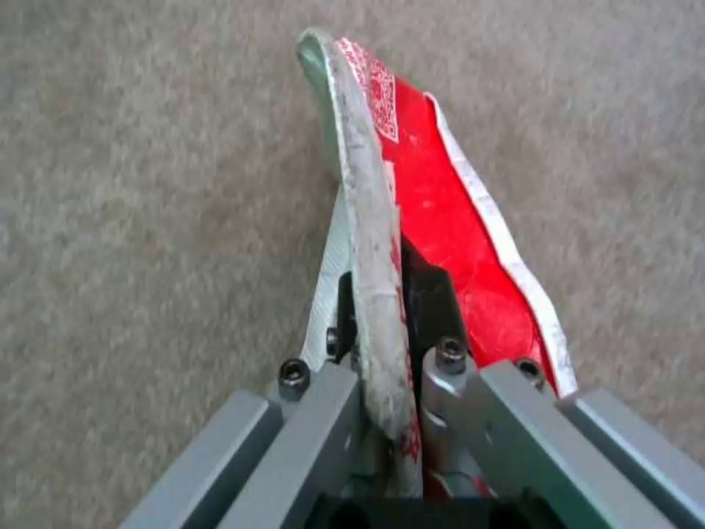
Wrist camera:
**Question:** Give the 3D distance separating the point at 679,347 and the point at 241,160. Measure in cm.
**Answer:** About 19.5 centimetres.

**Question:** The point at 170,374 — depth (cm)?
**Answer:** It's roughly 11.4 centimetres from the lens.

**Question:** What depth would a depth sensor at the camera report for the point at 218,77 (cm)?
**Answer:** The point at 218,77 sits about 16.9 centimetres away.

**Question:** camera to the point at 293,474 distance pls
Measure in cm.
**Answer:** It's roughly 6.1 centimetres from the lens.

